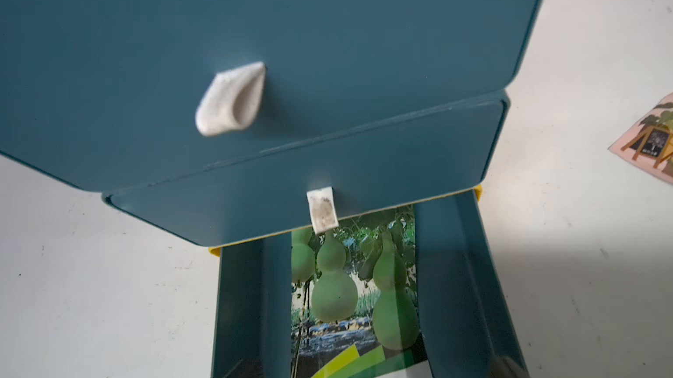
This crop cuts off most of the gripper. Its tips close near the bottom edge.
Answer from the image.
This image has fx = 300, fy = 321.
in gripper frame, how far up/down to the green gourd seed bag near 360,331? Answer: 9.7 centimetres down
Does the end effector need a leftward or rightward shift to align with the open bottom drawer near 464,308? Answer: right
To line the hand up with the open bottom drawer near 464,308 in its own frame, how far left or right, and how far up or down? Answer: 7.1 centimetres right; 8.0 centimetres down
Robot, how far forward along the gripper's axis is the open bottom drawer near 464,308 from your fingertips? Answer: around 10.9 centimetres
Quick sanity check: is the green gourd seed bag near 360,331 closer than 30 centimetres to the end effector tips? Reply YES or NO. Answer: YES
